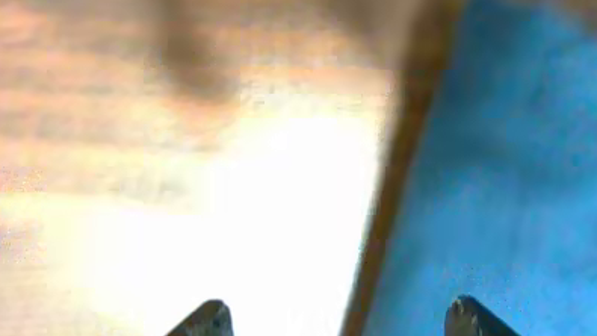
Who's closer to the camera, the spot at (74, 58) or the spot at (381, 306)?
the spot at (74, 58)
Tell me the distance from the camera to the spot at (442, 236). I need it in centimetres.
approximately 14.7 centimeters
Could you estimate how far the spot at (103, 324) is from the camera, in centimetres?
approximately 15.5 centimeters
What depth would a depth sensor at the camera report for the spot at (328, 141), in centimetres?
approximately 13.9 centimeters
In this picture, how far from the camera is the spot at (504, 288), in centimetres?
approximately 15.4 centimeters
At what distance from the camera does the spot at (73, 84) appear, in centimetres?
approximately 12.9 centimeters
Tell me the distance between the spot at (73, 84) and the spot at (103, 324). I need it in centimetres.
approximately 7.3 centimeters
